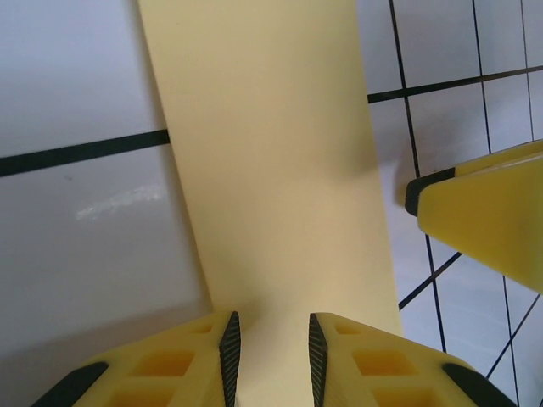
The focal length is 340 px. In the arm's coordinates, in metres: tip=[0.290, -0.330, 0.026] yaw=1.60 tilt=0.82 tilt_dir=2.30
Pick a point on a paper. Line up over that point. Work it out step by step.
Paper: pixel (271, 153)
Going straight down, the gripper lands at: (240, 313)
Error right in the image ≈ 0.012 m
Error up in the image ≈ 0.053 m
Image right, in the arm's axes = (cos(yaw), sin(yaw)) = (cos(1.60), sin(1.60)) = (-0.029, 1.000)
Image up, in the arm's axes = (-sin(yaw), cos(yaw)) = (-1.000, -0.029)
Move = error right × image right + error up × image up = 0.012 × (-0.029, 1.000) + 0.053 × (-1.000, -0.029) = (-0.053, 0.010) m
New position = tip + move = (0.290, -0.330) + (-0.053, 0.010) = (0.237, -0.320) m
Distance to move = √((-0.053)² + 0.010²) = 0.054 m
Already lined up (within 0.02 m)? 0.054 ≥ 0.02, so no
